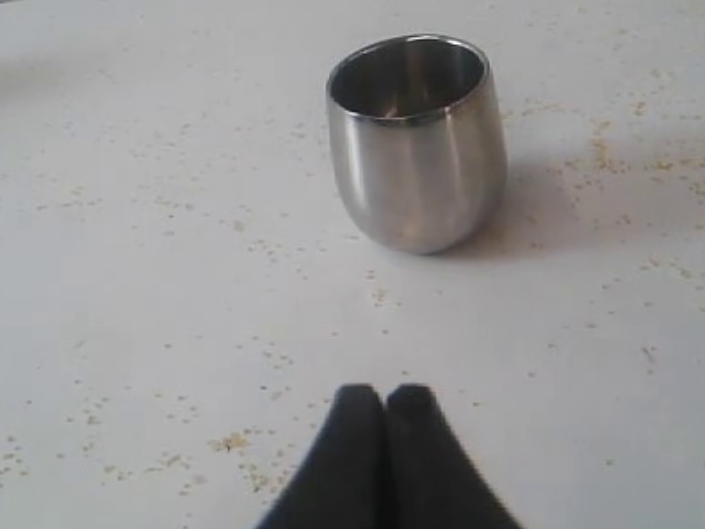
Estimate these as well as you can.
1. Please tell me the depth of the spot at 679,107 as seen from the camera. Reply in plain English.
Looks like 42.7 centimetres.
2. Which sits in front relative to the camera, the spot at 307,111 or the spot at 590,414? Reply in plain English.
It's the spot at 590,414.
3. Need depth of the spot at 577,447 from the camera. Reply in plain English.
The spot at 577,447 sits about 28.8 centimetres away.
4. What's the depth of the spot at 527,398 in this frame? Reply in plain English.
About 30.7 centimetres.
